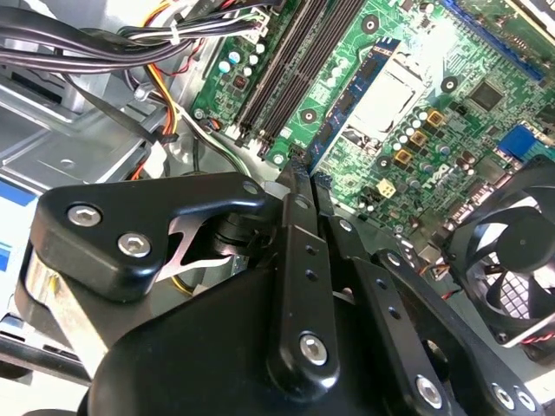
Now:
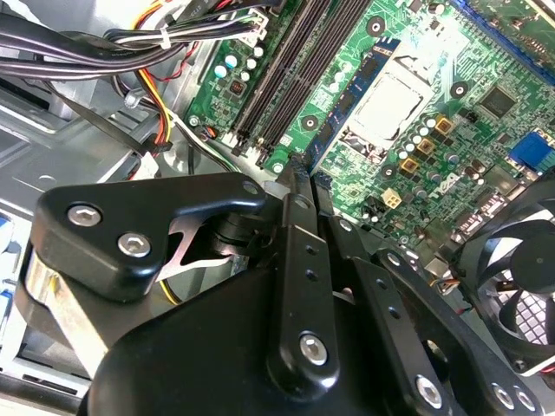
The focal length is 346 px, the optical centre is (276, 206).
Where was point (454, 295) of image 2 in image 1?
[446, 280]
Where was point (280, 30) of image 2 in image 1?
[280, 28]
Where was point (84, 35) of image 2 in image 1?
[101, 31]
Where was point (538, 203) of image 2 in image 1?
[522, 190]
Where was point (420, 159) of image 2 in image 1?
[413, 150]
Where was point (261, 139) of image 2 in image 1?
[262, 132]
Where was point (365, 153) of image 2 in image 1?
[361, 145]
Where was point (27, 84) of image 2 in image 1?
[41, 79]
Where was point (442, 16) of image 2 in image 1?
[432, 15]
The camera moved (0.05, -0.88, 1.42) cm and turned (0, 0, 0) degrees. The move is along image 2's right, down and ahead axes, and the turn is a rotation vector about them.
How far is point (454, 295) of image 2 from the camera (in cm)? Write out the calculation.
In image 1: (446, 280)
Lens distortion: small
Without the rotation = (446, 280) rotated by (0, 0, 0) degrees = (446, 280)
Shift in y = 280 - 295 = -15 px
Pixels from centre = 280 - 206 = 74 px
Depth = (focal length · move down - pixels from centre · move ahead) / shift = (346 · (-0.88) - 74 · 1.42) / (-15) = (-304.48 - 105.08) / (-15) = -409.56 / (-15) = 27.3 cm
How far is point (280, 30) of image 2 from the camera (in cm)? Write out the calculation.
In image 1: (280, 28)
Lens distortion: small
Without the rotation = (280, 28) rotated by (0, 0, 0) degrees = (280, 28)
Shift in y = 28 - 30 = -2 px, too small to triangulate
Depth by eye ≈ 21.5 cm
